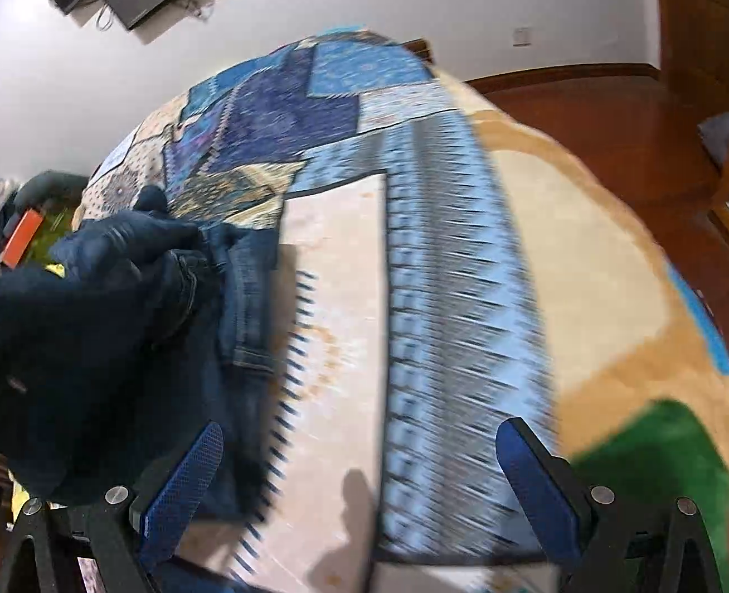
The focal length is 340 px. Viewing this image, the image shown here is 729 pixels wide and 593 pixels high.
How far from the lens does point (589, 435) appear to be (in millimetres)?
115

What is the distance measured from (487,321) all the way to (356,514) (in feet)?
0.375

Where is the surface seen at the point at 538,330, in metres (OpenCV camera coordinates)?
(0.084, 0.015, 0.151)

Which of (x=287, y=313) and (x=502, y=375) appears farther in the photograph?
(x=287, y=313)

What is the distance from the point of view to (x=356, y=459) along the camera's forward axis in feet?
0.515

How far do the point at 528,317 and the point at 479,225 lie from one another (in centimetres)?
7.0

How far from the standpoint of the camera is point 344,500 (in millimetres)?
146

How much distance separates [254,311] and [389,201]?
12.5 centimetres

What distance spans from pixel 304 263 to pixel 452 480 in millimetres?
182

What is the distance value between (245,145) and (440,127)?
0.273 meters

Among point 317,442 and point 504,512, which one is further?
point 317,442

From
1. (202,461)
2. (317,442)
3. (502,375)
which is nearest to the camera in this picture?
(202,461)

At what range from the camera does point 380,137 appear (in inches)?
12.99

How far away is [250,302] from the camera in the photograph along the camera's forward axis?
22.0 centimetres

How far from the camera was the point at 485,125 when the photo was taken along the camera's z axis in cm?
27.2

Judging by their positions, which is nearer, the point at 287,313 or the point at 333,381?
the point at 333,381

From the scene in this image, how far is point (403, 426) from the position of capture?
6.15 inches

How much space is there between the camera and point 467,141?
25.9 cm

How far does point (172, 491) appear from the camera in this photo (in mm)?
64

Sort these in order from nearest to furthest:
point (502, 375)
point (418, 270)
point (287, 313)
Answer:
point (502, 375), point (418, 270), point (287, 313)

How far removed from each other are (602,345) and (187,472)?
6.92 inches

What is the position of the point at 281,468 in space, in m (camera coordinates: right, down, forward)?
(-0.045, 0.093, 0.167)

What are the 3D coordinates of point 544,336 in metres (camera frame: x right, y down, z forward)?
(0.087, 0.018, 0.149)
